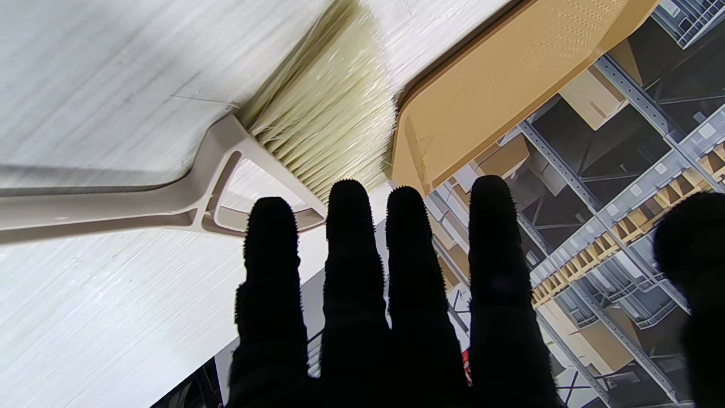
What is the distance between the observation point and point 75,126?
106mm

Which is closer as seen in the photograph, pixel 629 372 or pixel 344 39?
pixel 344 39

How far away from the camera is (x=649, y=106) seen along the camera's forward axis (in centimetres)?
49.4

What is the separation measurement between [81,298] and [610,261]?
651mm

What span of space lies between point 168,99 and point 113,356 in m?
0.250

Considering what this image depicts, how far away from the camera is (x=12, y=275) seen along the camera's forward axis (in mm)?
138

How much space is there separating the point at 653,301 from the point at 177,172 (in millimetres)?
655

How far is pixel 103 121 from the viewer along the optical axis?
4.30 inches

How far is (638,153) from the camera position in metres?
0.500

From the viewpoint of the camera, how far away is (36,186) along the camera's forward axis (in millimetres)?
114

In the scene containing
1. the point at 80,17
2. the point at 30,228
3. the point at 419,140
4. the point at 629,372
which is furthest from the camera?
the point at 629,372

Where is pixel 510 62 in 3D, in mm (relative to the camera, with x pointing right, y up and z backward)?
(116, 115, -254)

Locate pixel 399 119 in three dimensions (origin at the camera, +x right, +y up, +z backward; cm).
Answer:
(2.0, 5.6, -20.9)

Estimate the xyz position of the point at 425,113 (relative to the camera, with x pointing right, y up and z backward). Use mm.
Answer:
(41, 65, -227)

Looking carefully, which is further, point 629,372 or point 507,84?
point 629,372

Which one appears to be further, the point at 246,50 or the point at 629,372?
the point at 629,372

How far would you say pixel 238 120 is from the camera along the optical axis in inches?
5.47

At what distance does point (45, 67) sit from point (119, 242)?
10.0 cm

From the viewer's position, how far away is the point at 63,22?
3.29 inches

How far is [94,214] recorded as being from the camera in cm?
12.9

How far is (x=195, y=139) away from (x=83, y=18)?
0.057 m

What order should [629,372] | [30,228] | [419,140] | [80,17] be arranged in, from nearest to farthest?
[80,17]
[30,228]
[419,140]
[629,372]

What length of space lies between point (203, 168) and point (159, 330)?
0.198m
